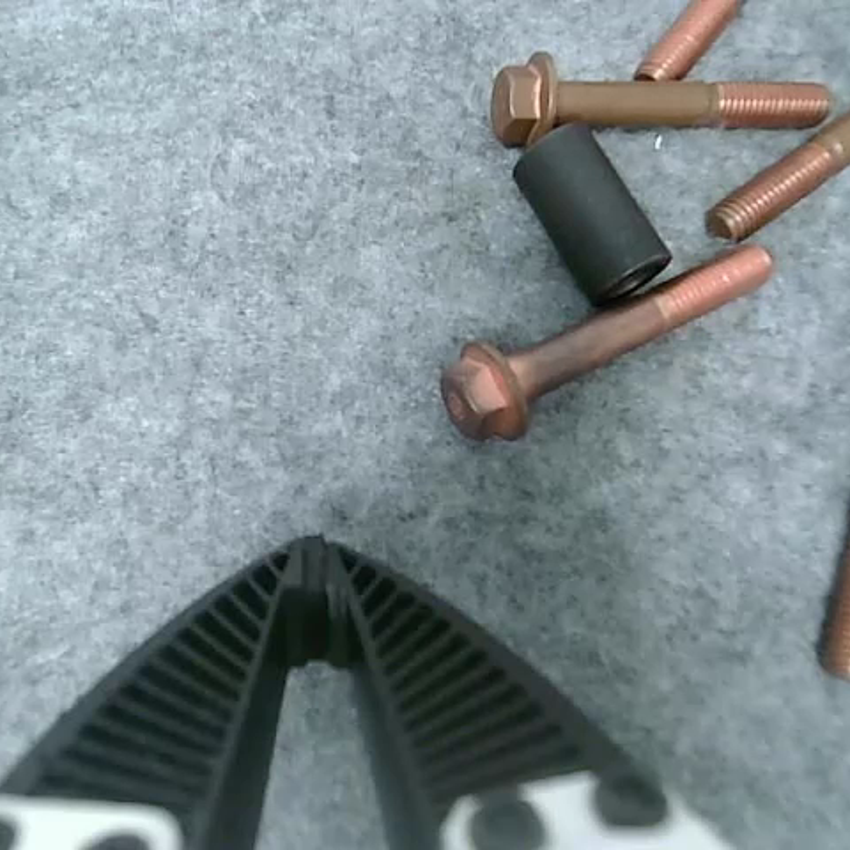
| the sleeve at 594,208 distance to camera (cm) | 15.9 |
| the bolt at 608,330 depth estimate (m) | 0.158 |
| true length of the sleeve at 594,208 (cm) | 3.6 |
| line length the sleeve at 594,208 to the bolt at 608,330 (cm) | 2.5 |
